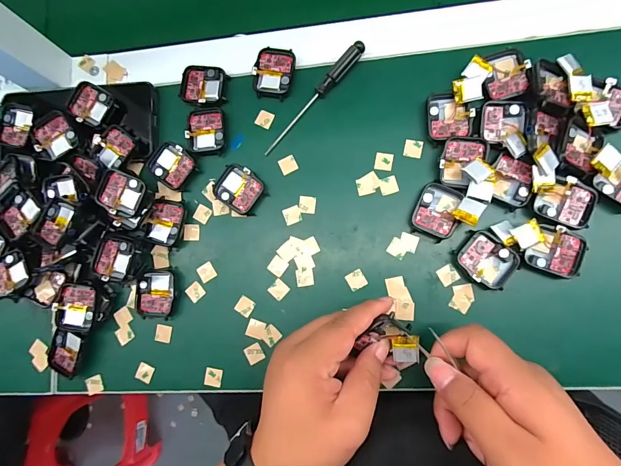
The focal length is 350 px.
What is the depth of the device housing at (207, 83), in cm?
33.7
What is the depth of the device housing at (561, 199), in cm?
28.3
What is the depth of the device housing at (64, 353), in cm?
32.6
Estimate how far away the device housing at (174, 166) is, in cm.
33.4
